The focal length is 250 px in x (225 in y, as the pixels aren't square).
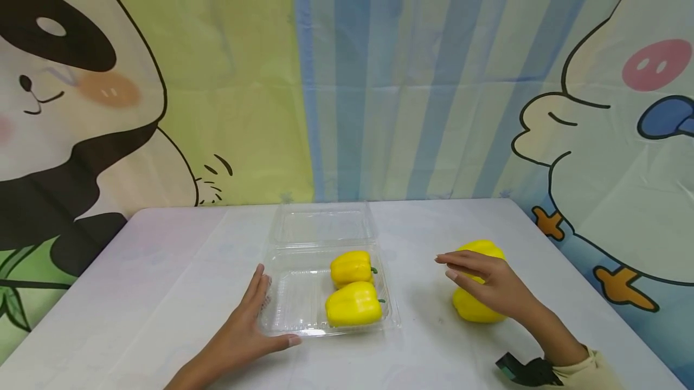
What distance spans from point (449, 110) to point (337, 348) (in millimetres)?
537

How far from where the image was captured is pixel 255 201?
2.162ft

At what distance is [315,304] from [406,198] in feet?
1.250

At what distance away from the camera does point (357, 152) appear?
0.565 meters

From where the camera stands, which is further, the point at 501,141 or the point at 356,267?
the point at 501,141

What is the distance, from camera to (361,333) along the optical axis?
1.351 feet

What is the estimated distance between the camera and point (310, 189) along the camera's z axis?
65.0cm

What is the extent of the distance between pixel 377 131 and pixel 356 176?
0.429 ft

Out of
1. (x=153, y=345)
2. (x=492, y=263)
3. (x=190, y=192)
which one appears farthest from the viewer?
(x=190, y=192)

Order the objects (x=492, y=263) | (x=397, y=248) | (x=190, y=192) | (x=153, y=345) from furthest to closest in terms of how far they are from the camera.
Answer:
(x=190, y=192) → (x=397, y=248) → (x=153, y=345) → (x=492, y=263)

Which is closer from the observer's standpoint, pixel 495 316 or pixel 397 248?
pixel 495 316

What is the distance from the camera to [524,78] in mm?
522

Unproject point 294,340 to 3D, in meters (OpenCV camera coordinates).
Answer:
(-0.076, 0.223, 0.352)

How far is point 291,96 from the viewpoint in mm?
480

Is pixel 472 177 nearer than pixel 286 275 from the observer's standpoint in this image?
No

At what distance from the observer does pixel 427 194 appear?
2.261 feet

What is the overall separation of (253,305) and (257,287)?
0.039 meters

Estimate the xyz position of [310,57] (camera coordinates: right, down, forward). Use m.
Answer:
(-0.067, -0.263, 0.434)

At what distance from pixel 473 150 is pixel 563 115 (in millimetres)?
191

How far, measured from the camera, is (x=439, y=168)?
2.080 feet

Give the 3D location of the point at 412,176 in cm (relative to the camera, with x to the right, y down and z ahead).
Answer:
(15.8, -5.4, 64.2)

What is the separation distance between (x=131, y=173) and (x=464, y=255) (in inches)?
28.88

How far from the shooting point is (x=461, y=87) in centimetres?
51.2
